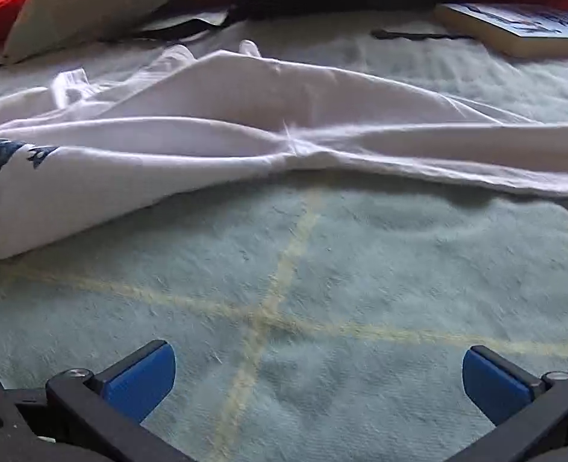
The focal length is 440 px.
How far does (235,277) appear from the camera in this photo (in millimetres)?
219

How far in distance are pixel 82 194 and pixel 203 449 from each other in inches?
6.23

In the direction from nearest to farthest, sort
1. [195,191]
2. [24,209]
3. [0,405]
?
1. [0,405]
2. [24,209]
3. [195,191]

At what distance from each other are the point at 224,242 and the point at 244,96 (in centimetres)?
13.7

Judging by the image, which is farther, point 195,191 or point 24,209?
point 195,191

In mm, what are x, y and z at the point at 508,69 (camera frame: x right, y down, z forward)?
(242, -180, 427)

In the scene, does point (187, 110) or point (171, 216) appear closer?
point (171, 216)

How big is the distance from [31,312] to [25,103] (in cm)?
28.8

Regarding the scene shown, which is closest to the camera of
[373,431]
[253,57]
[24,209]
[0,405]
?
[0,405]

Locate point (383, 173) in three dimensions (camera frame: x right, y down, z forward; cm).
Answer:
(6.1, -3.6, 27.1)

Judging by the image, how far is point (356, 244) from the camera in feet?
0.757

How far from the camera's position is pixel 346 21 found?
56.9 cm

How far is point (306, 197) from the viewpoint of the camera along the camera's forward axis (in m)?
0.262

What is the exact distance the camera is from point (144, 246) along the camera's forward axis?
0.240 meters

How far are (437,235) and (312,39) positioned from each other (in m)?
0.366

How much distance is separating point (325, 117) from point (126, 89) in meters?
0.189

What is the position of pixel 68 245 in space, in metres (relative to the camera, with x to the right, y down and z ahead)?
(-0.129, 0.008, 0.248)

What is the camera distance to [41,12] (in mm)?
683

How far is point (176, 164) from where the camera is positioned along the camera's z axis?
0.843 feet

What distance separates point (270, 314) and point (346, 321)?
1.35 inches

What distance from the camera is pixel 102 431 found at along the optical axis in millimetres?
67

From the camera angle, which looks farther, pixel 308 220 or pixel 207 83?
pixel 207 83

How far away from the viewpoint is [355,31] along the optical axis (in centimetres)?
53.1
